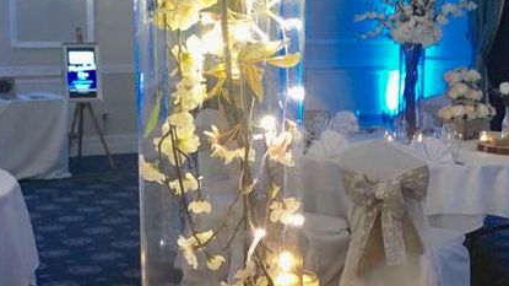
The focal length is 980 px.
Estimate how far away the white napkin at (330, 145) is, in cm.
525.8
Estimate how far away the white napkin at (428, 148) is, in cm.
515.6
